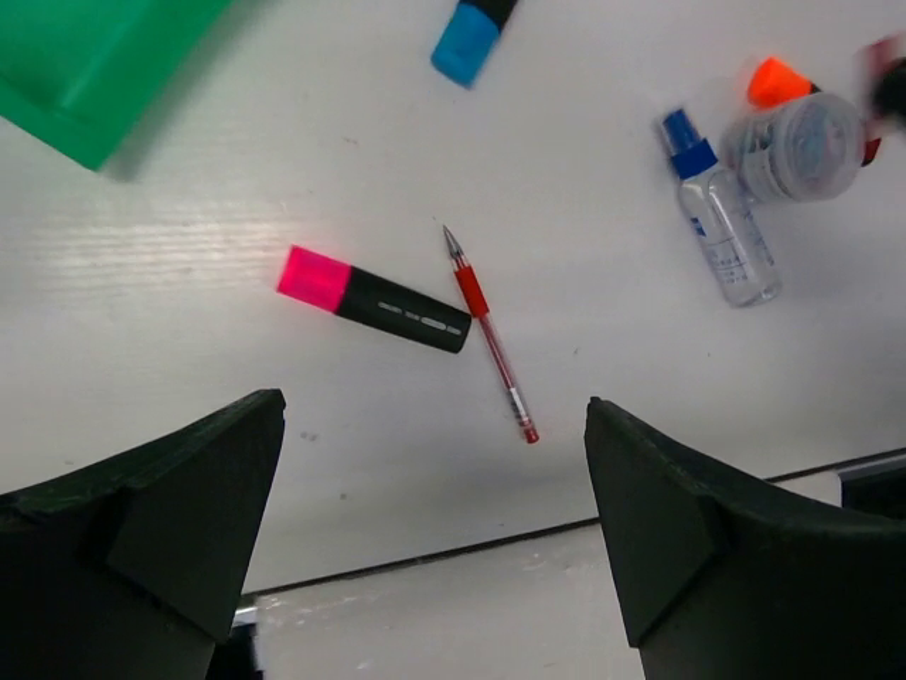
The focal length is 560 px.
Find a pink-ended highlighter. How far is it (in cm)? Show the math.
Location: (341, 289)
Endpoints: (285, 267), (464, 337)
Size in the image = sqrt((464 - 285)^2 + (337 - 267)^2) = 192 px
Real size: about 10.2 cm
Distance from the camera = focal length * real size / size in the image = 560 * 10.2 / 192 = 29.8 cm
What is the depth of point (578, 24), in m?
0.318
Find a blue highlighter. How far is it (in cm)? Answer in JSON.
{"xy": [476, 24], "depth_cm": 28.7}
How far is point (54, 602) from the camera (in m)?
0.066
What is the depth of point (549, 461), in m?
0.344
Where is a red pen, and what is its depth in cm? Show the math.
Location: (470, 286)
Endpoints: (444, 226), (535, 443)
Size in the image = sqrt((535 - 444)^2 + (443 - 226)^2) = 235 px
Real size: about 13.8 cm
Distance from the camera = focal length * real size / size in the image = 560 * 13.8 / 235 = 32.9 cm
